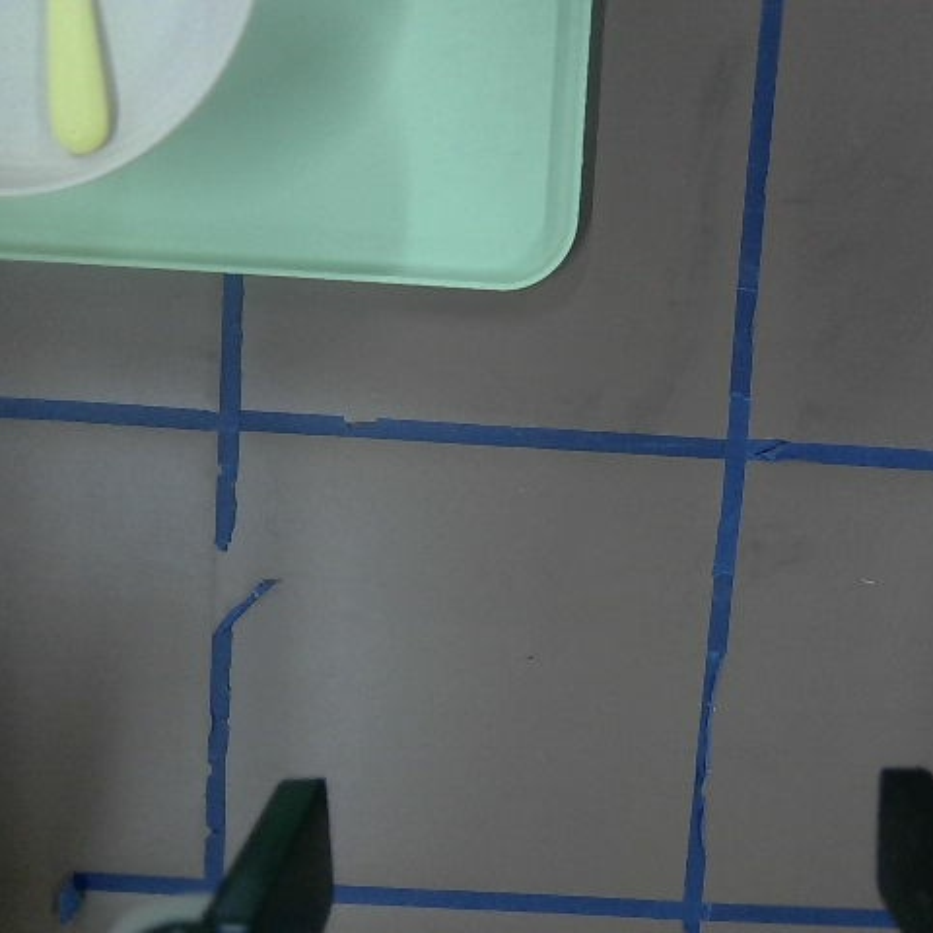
**Question:** How much space is there between your fingertips and the mint-green rectangular tray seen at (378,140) (millimetres)?
**Answer:** approx 336 millimeters

